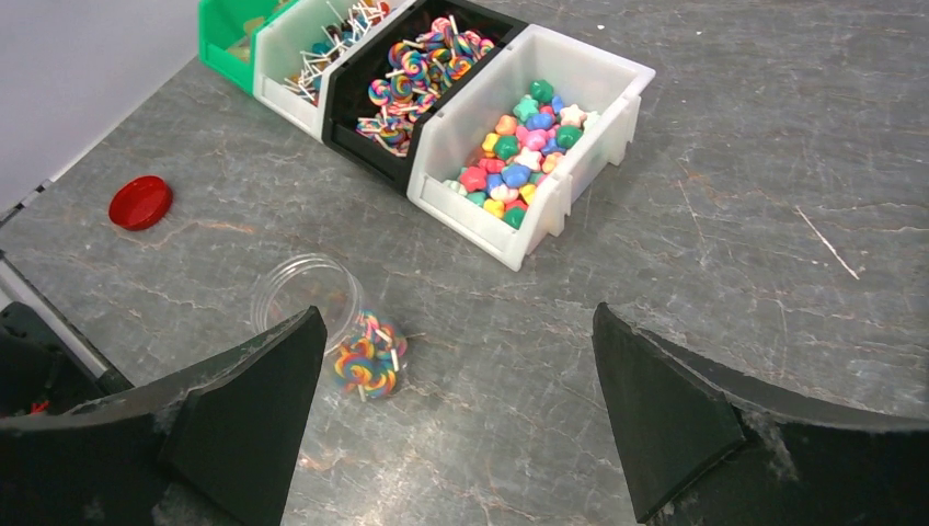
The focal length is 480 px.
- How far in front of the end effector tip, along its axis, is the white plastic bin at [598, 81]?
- 286mm.
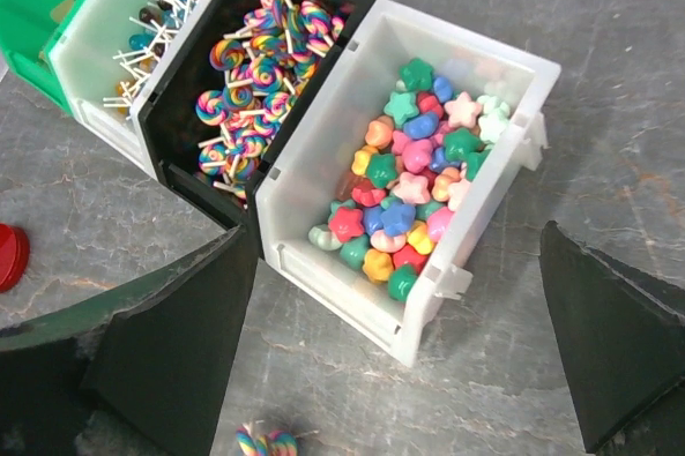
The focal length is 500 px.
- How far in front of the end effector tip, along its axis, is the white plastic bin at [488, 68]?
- 149mm.
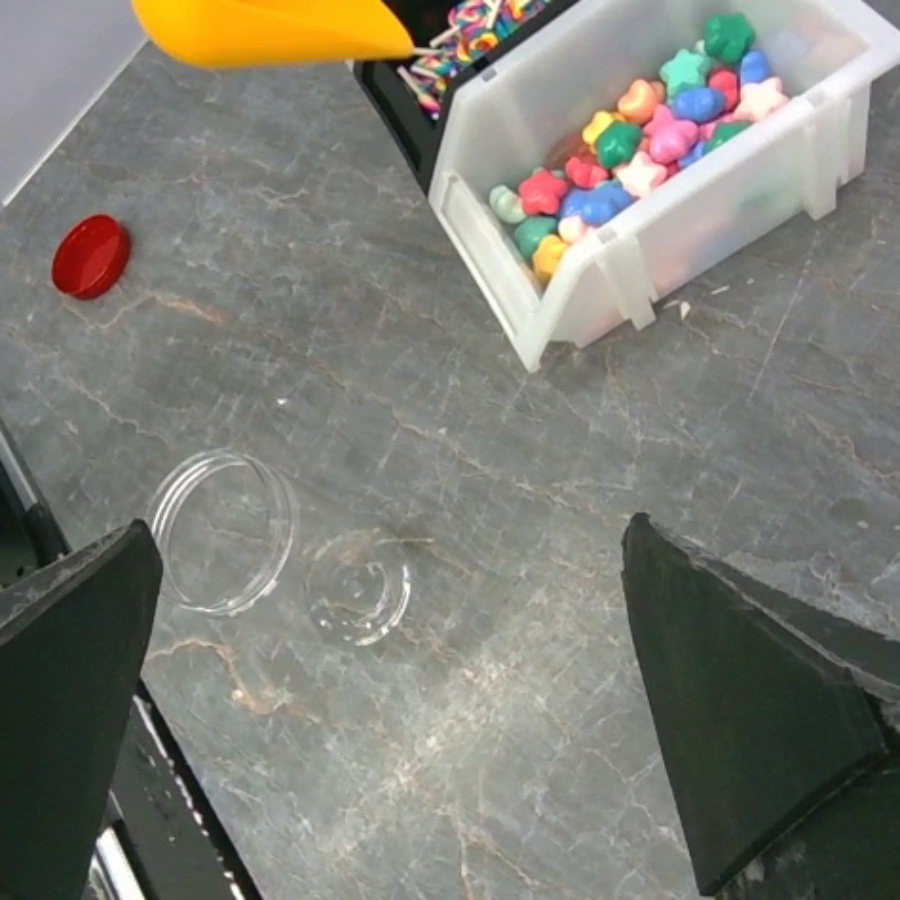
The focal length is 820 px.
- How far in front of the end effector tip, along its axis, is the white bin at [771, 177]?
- 211mm.
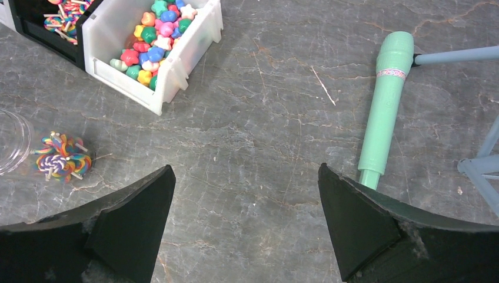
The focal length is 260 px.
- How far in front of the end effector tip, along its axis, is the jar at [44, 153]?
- 81mm.
